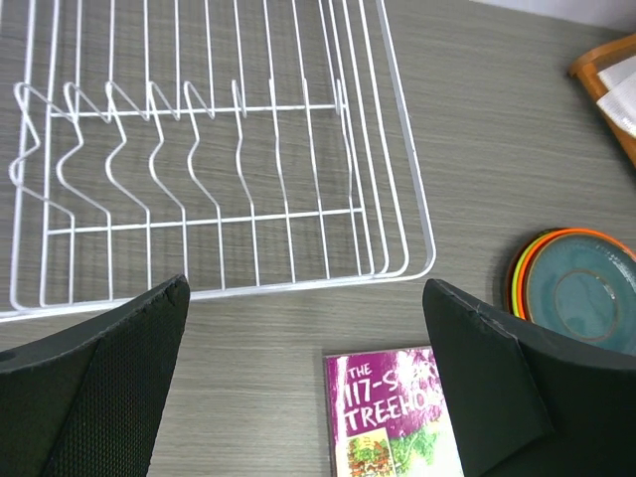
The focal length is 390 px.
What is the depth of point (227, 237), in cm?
36.1
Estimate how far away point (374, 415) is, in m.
0.318
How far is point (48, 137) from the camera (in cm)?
35.5
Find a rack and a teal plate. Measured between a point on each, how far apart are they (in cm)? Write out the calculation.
Rack: at (224, 143), depth ≈ 38.3 cm
Teal plate: at (581, 277), depth ≈ 38.1 cm
Gap in the image plane ≈ 37.6 cm
Depth gap = 38.3 − 38.1 = 0.2 cm
Straight-line distance = √(gap in the image plane² + depth gap²) = √(37.6² + 0.2²) = 37.6 cm
